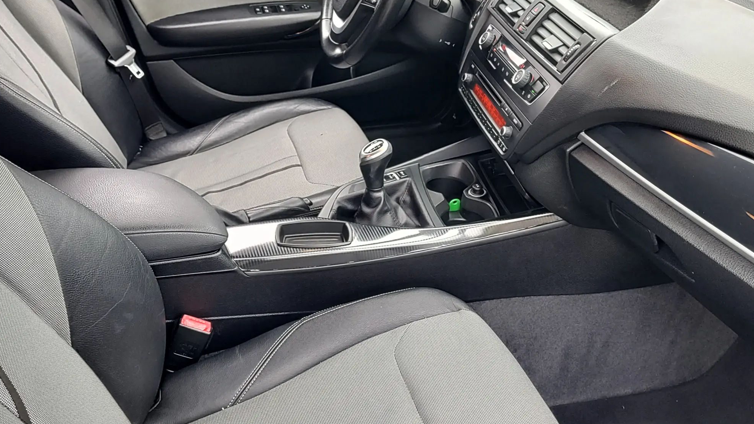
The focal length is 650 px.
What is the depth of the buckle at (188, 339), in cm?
90.8
